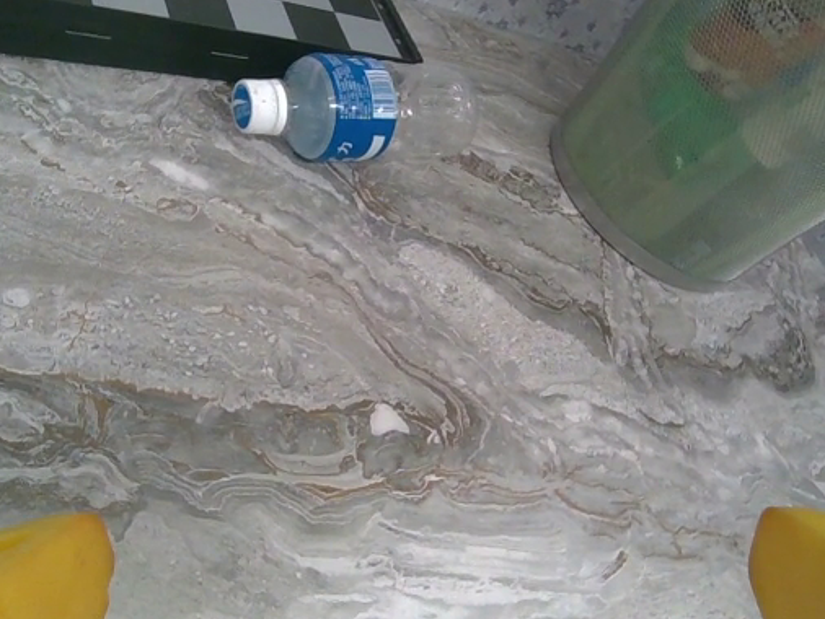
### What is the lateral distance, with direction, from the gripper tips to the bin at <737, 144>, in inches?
right by 8.1 inches

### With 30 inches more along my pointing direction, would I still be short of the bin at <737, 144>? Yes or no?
no

